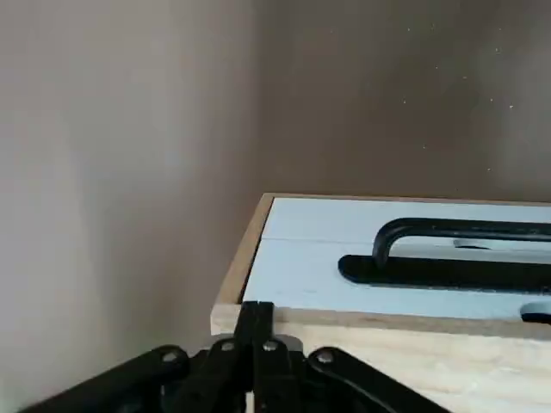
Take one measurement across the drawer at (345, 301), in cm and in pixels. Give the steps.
Physical size ≈ 16.1 cm
Edges: (218, 298), (520, 307)
Size in the image = √((520 − 218)² + (307 − 298)²) = 302 px
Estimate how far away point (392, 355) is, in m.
0.164
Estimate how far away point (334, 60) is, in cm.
30.4
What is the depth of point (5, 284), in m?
0.430
